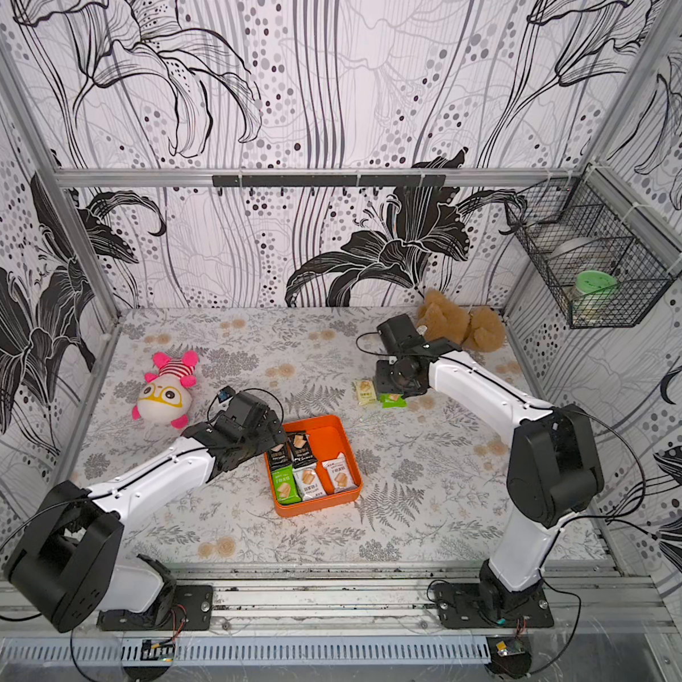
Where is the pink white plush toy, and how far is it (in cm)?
(163, 393), 96.4 cm
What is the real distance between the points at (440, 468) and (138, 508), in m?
0.676
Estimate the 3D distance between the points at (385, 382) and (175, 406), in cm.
47.5
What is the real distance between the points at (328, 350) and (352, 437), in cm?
27.3
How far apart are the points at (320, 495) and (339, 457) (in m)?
0.106
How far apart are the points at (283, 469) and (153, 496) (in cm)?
42.7
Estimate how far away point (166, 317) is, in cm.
123.4
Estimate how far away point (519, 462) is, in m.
0.501
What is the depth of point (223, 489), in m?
0.901
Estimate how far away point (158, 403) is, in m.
0.947
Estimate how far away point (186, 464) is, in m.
0.566
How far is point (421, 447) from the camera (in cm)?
95.5
